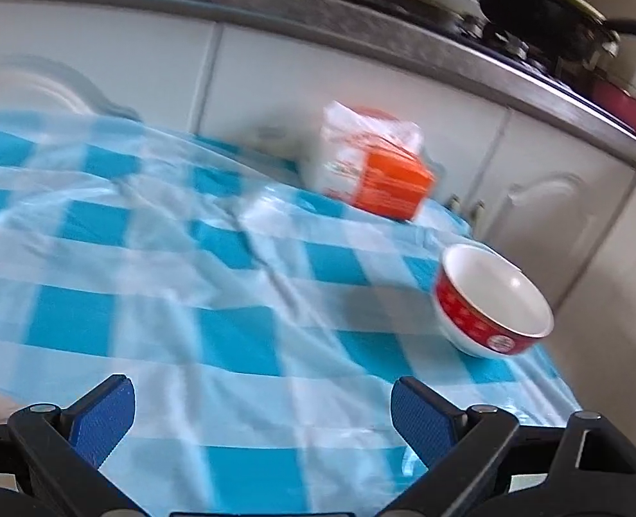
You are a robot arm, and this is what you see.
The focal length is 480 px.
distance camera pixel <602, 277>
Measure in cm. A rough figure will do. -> About 79 centimeters.
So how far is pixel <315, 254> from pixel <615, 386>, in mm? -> I'd say 788 millimeters.
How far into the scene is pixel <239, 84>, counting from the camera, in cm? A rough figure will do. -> Maybe 46 centimeters.
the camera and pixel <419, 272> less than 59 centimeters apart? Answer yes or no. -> Yes
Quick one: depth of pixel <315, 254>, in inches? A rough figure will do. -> Roughly 16 inches.
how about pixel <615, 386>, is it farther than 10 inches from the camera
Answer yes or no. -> Yes
